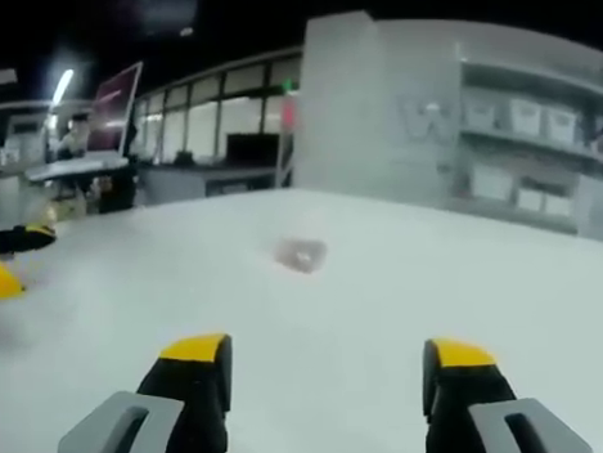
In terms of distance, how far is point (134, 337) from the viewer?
0.648 ft

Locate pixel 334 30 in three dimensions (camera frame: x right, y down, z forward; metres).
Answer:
(0.346, -2.243, 2.519)

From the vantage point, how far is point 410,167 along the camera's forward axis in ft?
8.413

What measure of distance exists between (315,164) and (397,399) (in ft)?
9.722

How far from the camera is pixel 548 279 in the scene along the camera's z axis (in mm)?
335

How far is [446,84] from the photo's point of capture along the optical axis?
7.186 ft

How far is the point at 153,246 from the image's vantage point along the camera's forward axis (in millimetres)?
420

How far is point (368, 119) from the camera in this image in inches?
104.44

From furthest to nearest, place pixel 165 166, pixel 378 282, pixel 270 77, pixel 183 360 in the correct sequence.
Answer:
1. pixel 270 77
2. pixel 165 166
3. pixel 378 282
4. pixel 183 360

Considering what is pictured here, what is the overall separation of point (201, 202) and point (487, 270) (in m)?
0.802

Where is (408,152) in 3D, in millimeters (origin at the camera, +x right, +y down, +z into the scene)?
(1079, -749, 2548)

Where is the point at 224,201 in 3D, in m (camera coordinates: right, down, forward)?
(-0.253, -0.080, 0.868)

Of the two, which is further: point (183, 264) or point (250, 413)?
point (183, 264)

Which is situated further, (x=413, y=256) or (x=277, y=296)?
(x=413, y=256)

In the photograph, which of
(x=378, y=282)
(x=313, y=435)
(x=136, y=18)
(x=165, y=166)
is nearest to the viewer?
(x=313, y=435)

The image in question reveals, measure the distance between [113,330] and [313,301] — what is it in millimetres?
216

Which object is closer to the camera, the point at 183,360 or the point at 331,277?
the point at 183,360

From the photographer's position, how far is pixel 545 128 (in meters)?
1.353

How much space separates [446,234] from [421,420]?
58.6 cm

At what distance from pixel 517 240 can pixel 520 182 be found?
210.2 cm

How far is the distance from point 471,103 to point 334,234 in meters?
2.090

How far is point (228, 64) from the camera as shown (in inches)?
146.55

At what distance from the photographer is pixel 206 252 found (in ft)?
1.371
